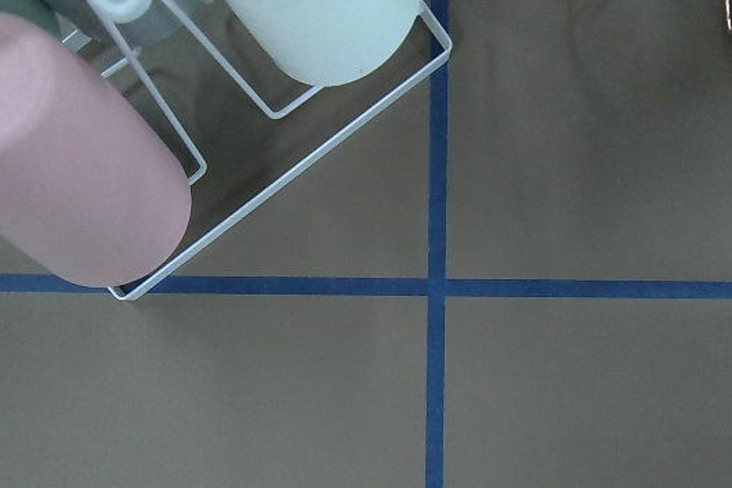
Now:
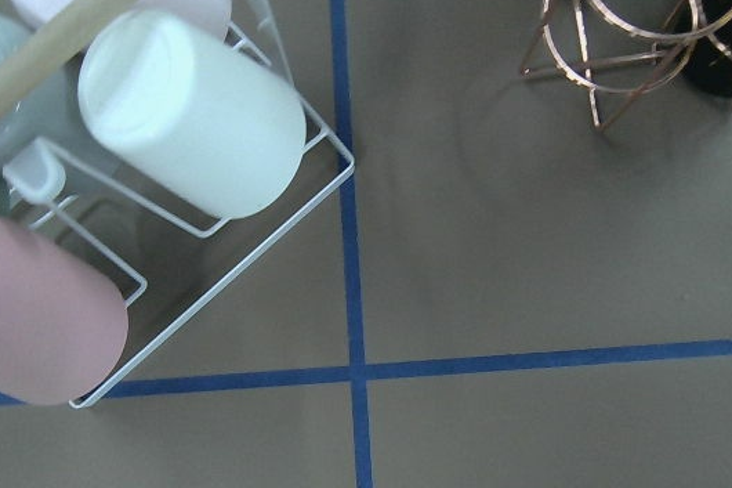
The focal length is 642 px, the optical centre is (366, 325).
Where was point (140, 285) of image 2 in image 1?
[199, 167]
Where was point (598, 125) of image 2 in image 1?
[731, 29]
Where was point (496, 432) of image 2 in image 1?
[583, 364]
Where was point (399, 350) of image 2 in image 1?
[484, 266]
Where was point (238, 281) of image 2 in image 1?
[308, 173]
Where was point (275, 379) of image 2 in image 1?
[343, 287]
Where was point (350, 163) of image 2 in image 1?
[445, 48]
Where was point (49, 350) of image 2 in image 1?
[111, 216]
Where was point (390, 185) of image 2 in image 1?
[489, 77]
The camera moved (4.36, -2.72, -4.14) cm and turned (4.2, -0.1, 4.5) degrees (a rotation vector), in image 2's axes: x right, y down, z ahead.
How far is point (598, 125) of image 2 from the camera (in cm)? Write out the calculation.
In image 1: (731, 29)
Lens distortion: small
With the camera's turn undone = (731, 29) rotated by (-4.2, 0.1, -4.5) degrees = (699, 57)
Parallax in x = 699 − 598 = 101 px
Pixels from centre = 699 − 366 = 333 px
Depth = (focal length × move right − pixels from centre × move ahead) / parallax = (642 × 4.36 − 333 × (-4.14)) / 101 = (2799.12 − (-1378.62)) / 101 = 4177.74 / 101 = 41.4 cm
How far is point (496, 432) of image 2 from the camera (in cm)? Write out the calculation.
In image 1: (583, 364)
Lens distortion: small
With the camera's turn undone = (583, 364) rotated by (-4.2, 0.1, -4.5) degrees = (590, 394)
Parallax in x = 590 − 496 = 94 px
Pixels from centre = 590 − 366 = 224 px
Depth = (focal length × move right − pixels from centre × move ahead) / parallax = (642 × 4.36 − 224 × (-4.14)) / 94 = (2799.12 − (-927.36)) / 94 = 3726.48 / 94 = 39.6 cm
